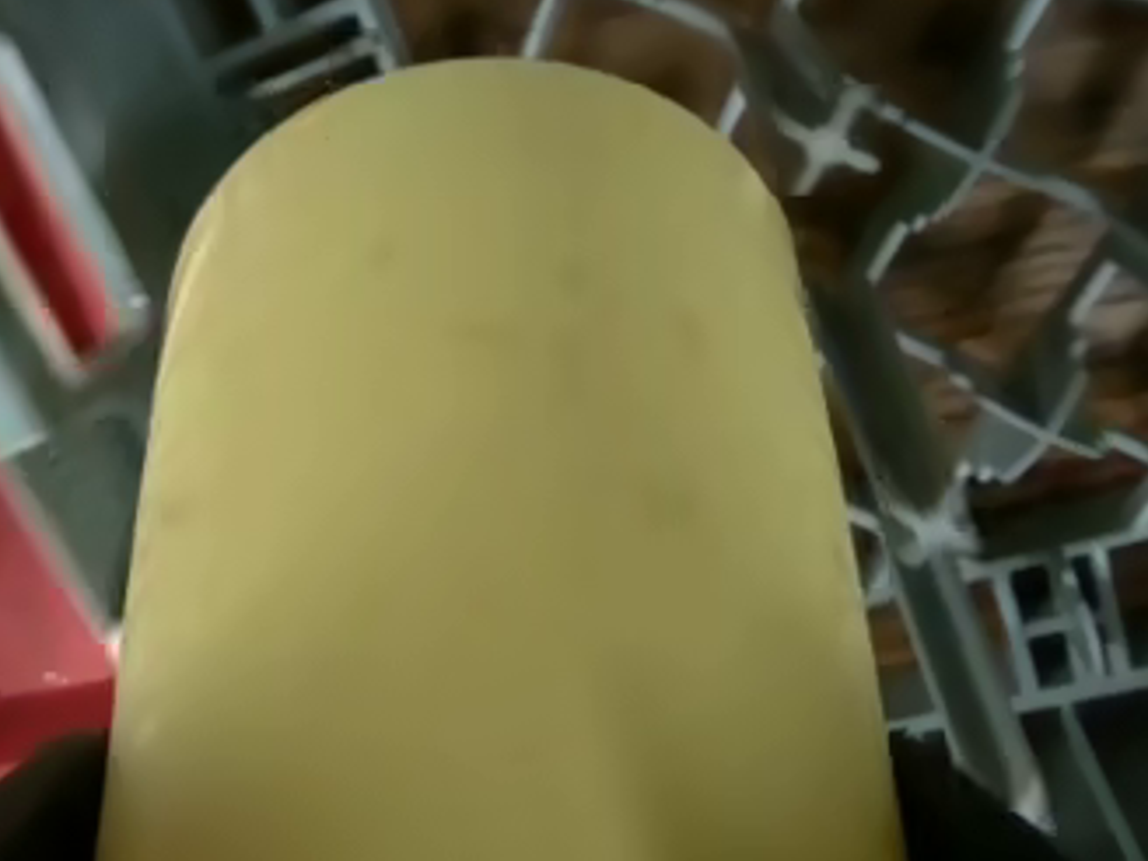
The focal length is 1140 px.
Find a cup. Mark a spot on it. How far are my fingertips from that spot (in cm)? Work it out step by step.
Where the fingertips would meet: pixel (483, 791), depth ≈ 9.5 cm
Cup: pixel (481, 519), depth ≈ 7.8 cm
Ahead = object depth - fingertip depth = 7.8 - 9.5 = -1.7 cm
Right of the fingertips ≈ 0.0 cm
Down from the fingertips ≈ -2.5 cm
Straight-line distance = sqrt(ahead^2 + right^2 + down^2) = sqrt((-1.7)^2 + 0.0^2 + (-2.5)^2) = 3.0 cm
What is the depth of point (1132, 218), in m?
0.202
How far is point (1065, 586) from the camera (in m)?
0.237
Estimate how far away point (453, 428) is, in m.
0.081
